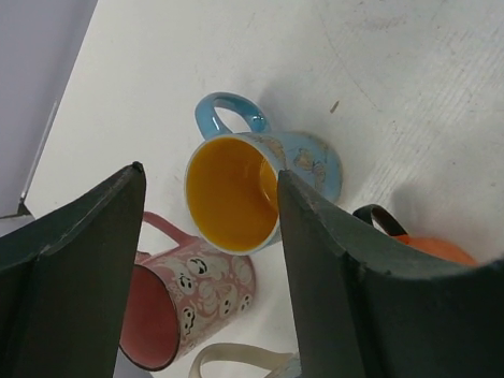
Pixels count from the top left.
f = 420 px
**To centre the orange mug at (390, 221) by extending the frame, which side should I extend, right or left?**
right

**If y counts upward from the bottom of the image, does min(y of the pink patterned mug at (192, 288), y of the orange mug at (390, 221)) equal the y of the pink patterned mug at (192, 288)?**
yes

**On a centred gripper, which side is a bumper pad against the orange mug at (390, 221) least needed, right or left?**
left

**Reading the image from its top edge downward, does the pink patterned mug at (192, 288) come after the orange mug at (390, 221)?**
yes

